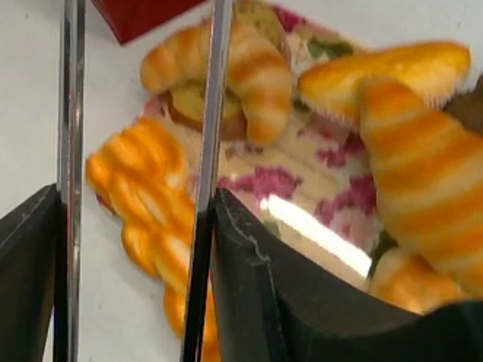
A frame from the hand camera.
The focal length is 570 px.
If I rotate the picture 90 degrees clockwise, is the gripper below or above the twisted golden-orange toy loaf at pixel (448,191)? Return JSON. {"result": "above"}
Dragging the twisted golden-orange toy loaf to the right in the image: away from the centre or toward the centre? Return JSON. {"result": "away from the centre"}
